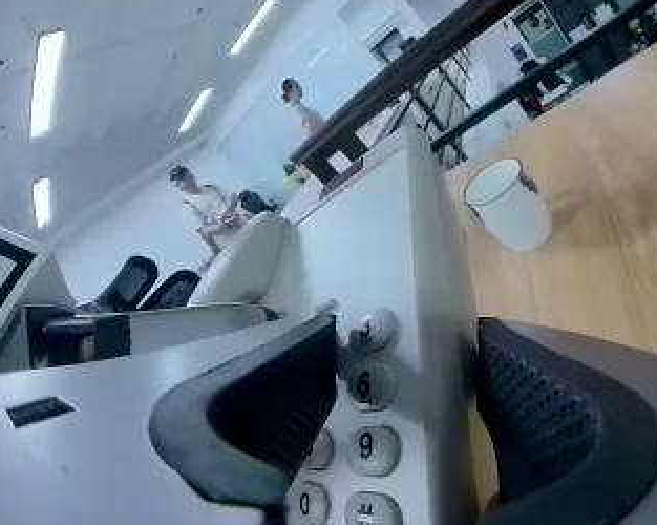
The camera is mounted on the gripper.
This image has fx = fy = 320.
depth from camera for the surface at column 477, row 137 -> 2035 mm
How far back from the lens is the surface at column 605, row 127? -> 302 mm
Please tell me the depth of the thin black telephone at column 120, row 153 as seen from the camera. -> no thin black telephone in view
Find the telephone. Give the pixel, then the depth in millimeters. -> column 376, row 316, 117 mm
